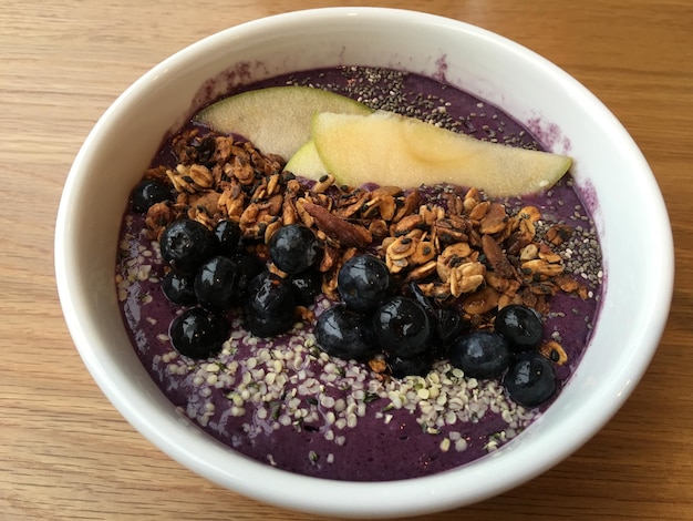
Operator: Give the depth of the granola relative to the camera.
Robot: 0.279 m
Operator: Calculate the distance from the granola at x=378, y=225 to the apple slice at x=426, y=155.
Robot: 0.033 m
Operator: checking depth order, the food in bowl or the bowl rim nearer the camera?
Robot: the bowl rim
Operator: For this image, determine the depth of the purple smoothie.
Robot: 0.257 m
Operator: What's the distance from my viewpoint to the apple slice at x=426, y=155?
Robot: 0.299 m
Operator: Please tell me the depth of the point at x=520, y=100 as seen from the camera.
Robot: 0.308 m
